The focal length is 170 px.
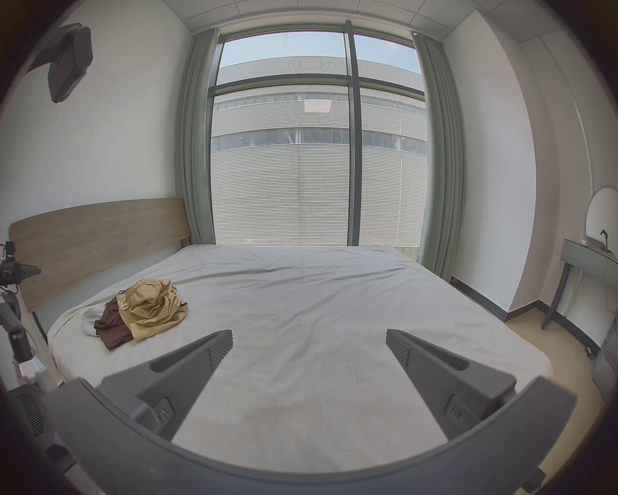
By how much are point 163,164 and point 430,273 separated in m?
2.27

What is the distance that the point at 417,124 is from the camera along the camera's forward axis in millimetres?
1250

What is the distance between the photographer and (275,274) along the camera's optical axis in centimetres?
89.0

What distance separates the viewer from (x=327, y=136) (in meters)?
1.39

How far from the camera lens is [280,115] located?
4.375 feet

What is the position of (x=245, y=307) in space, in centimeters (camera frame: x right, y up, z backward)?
(-24.2, -23.0, -59.9)

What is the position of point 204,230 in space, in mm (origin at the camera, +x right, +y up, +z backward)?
(-999, 163, -1445)

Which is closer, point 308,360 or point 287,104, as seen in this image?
point 308,360

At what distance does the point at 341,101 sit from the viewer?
4.278ft

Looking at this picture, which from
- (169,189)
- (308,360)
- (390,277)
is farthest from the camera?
(169,189)

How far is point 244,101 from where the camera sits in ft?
4.21

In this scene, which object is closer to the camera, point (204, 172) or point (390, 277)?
point (390, 277)

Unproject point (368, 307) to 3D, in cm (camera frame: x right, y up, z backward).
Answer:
(22.9, -22.8, -59.8)

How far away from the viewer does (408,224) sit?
147.7cm

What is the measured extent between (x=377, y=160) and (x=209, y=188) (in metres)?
1.62

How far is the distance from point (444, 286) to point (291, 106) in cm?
189.6

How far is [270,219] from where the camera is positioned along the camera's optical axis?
157.6 cm

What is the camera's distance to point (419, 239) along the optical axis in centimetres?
150.5

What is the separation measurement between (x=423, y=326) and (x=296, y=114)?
6.041ft

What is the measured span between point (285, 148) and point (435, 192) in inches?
57.20

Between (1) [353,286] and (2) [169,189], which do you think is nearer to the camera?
(1) [353,286]

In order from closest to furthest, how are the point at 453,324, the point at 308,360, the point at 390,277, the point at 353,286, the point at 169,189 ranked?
1. the point at 308,360
2. the point at 453,324
3. the point at 353,286
4. the point at 390,277
5. the point at 169,189

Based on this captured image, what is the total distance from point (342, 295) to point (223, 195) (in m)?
1.48
